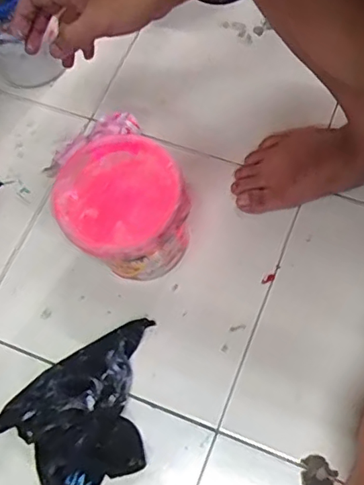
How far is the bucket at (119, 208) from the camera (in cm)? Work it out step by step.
Edges: (127, 133), (126, 279)
Actual size ≈ 15.7 cm
Apparent size = √((127 - 126)² + (279 - 133)²) = 146 px
Focal length ≈ 530 px
Depth = focal length · actual size / apparent size = 530 · 15.7 / 146 = 57.0 cm
